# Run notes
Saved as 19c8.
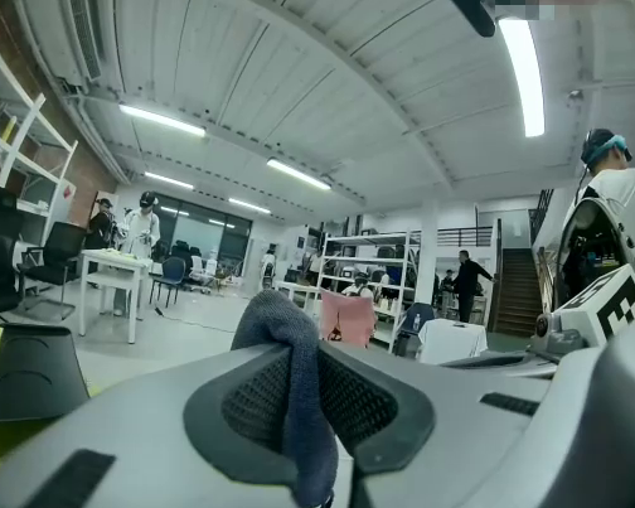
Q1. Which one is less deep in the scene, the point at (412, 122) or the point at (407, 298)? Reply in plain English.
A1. The point at (412, 122), I think.

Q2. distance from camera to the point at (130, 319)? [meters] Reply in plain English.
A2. It's about 1.28 metres away.

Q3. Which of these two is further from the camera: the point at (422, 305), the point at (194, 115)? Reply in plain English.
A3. The point at (422, 305) is the farther one.

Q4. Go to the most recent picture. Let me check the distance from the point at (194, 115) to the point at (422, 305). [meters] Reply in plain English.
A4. Around 4.76 metres.

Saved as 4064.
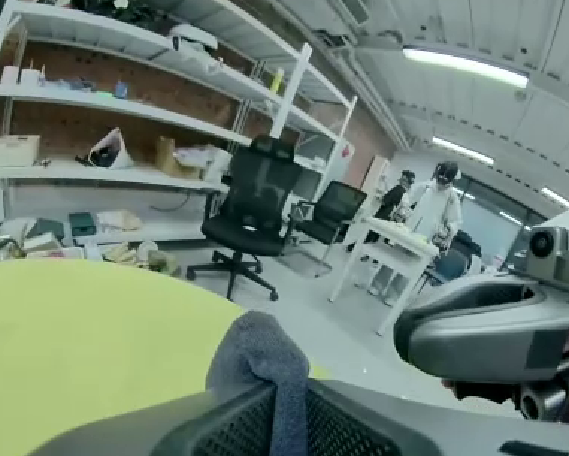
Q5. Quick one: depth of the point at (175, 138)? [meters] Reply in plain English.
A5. It's about 2.05 metres away.

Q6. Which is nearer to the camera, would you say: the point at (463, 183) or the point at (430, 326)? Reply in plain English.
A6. The point at (430, 326), it seems.

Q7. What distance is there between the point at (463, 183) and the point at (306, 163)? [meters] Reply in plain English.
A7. roughly 4.41 metres

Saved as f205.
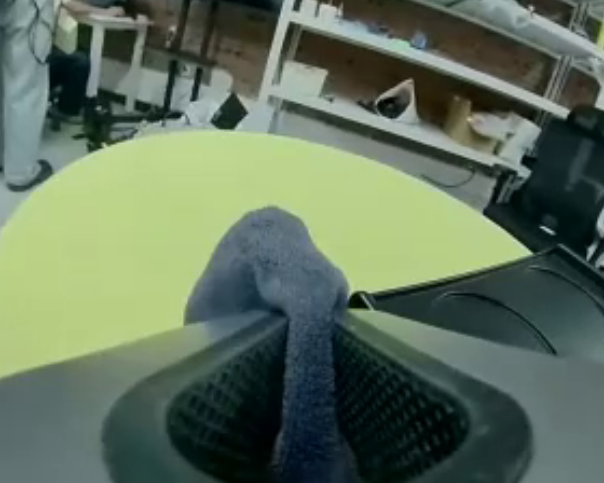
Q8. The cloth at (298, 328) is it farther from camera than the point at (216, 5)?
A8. No

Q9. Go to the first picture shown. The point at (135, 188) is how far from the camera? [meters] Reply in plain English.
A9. The point at (135, 188) sits about 3.66 metres away.

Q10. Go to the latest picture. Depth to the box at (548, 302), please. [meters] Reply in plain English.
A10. I'd estimate 0.20 metres.

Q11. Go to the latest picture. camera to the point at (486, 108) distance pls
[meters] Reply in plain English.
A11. 2.17 metres, roughly.

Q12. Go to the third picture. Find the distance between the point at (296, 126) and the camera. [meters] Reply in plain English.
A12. 2.43 metres from the camera.

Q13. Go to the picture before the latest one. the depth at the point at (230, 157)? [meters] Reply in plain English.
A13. 1.89 metres, roughly.

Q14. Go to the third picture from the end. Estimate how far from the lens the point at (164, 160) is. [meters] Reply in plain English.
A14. About 3.38 metres from the camera.

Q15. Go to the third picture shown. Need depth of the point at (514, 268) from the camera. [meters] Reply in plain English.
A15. Looks like 0.23 metres.

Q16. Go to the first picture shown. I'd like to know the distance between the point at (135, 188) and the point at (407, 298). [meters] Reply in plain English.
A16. Best guess: 6.96 metres.

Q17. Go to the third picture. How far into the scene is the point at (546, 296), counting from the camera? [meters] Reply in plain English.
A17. About 0.21 metres.

